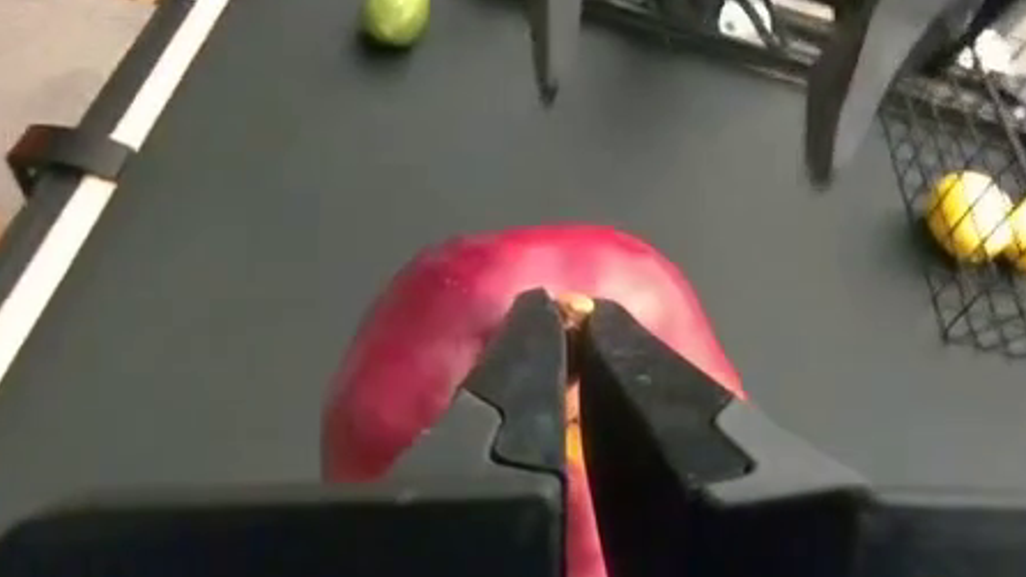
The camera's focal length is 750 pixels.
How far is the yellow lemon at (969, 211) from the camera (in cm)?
55.6
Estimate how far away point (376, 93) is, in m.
0.50
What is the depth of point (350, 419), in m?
0.11
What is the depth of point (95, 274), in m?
0.38
